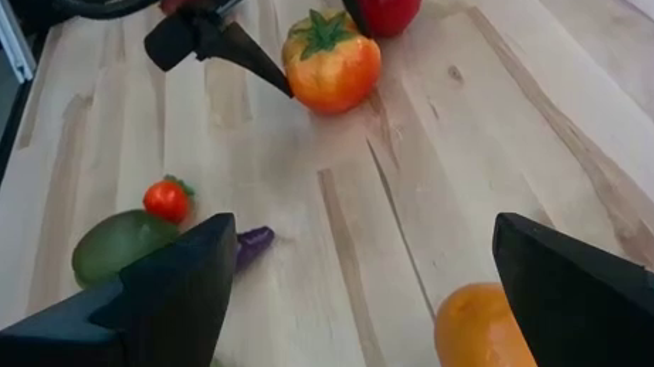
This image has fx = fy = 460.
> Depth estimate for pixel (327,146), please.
14.2 inches.
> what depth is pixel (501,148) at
12.2 inches.
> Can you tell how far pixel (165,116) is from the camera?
17.5 inches.
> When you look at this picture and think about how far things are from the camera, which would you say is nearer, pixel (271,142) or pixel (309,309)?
Pixel (309,309).
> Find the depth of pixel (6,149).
19.7 inches.
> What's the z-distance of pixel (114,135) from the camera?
17.9 inches.
